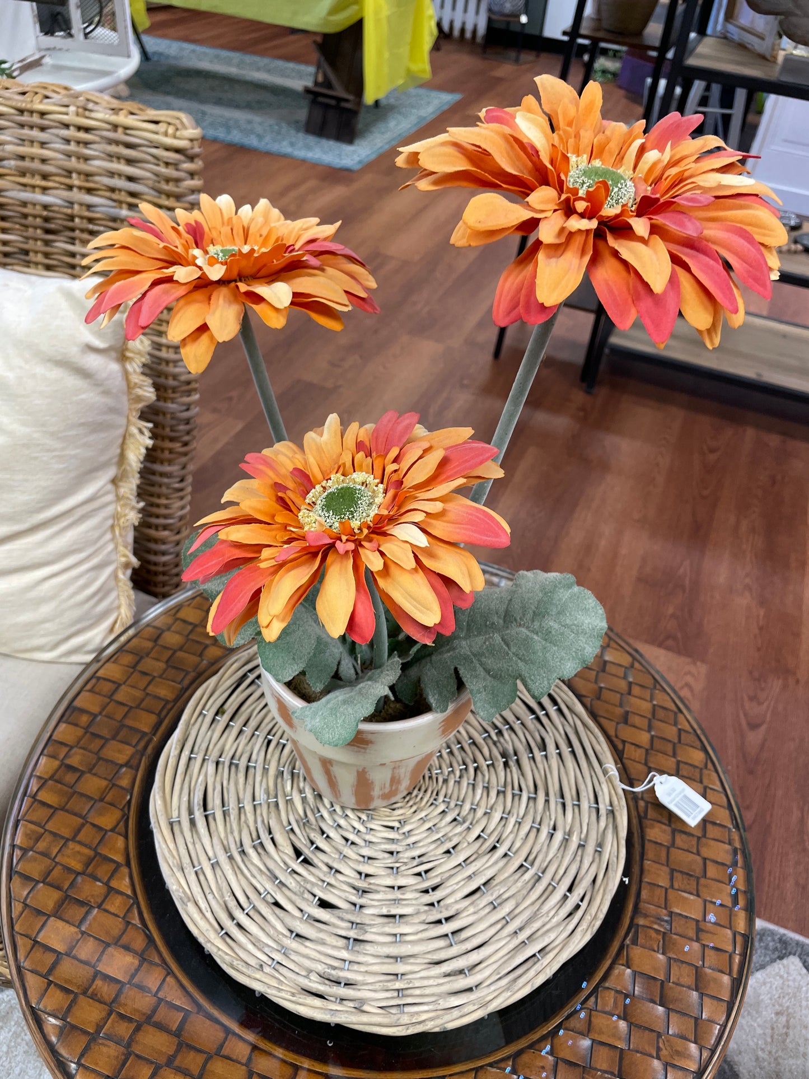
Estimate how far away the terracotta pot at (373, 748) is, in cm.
58.7
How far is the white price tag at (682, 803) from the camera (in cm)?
72.8
